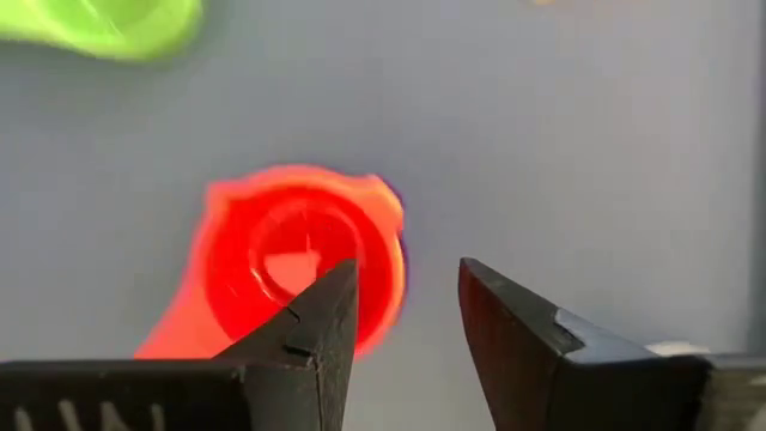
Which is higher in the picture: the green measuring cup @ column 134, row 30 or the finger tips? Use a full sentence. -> The green measuring cup @ column 134, row 30 is higher in the picture.
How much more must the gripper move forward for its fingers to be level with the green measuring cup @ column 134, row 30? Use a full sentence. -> The axial distance from the jaws to the green measuring cup @ column 134, row 30 is 9.2cm.
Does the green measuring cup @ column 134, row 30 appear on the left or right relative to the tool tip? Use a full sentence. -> The side of the gripper that the green measuring cup @ column 134, row 30 is on is the left.
